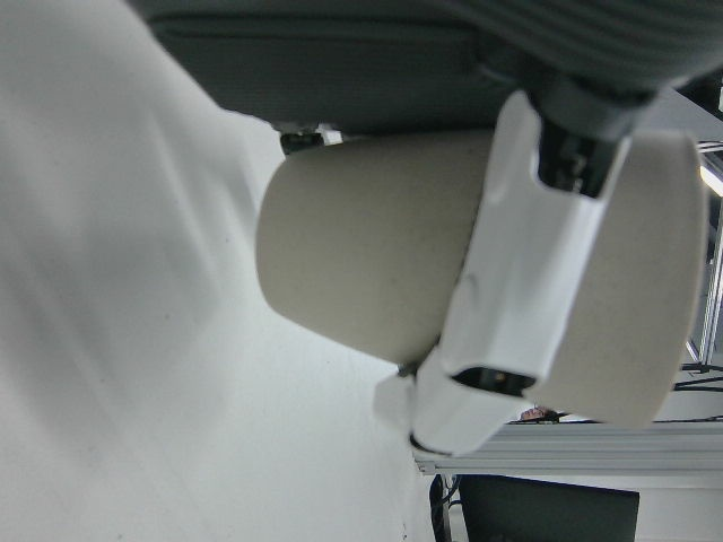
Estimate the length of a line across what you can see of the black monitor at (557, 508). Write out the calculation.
Actual size ≈ 32.4 cm
Edges: (463, 508), (637, 508)
Apparent size = 637 - 463 = 174 px
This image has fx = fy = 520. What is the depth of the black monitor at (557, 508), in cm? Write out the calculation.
Depth = focal length · actual size / apparent size = 520 · 32.4 / 174 = 96.8 cm
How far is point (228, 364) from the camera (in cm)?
26.0
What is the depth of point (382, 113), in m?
0.101
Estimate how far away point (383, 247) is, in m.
0.108
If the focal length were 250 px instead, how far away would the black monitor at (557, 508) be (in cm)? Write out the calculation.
Depth = focal length · actual size / apparent size = 250 · 32.4 / 174 = 46.6 cm
